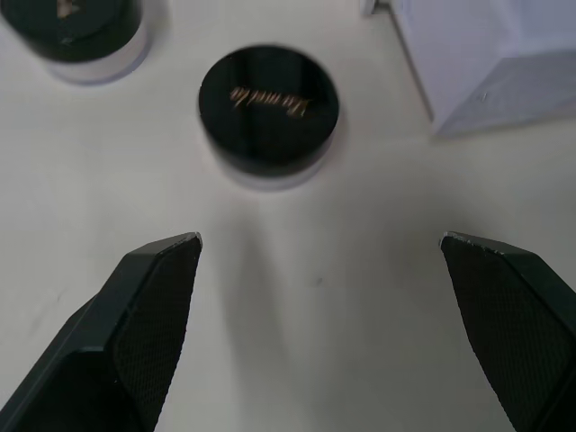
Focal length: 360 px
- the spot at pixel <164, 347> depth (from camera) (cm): 7.2
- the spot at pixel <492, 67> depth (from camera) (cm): 10.7
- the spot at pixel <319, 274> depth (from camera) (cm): 14.2
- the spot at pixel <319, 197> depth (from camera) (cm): 15.2
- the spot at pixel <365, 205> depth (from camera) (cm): 15.1
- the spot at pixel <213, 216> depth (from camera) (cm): 14.8
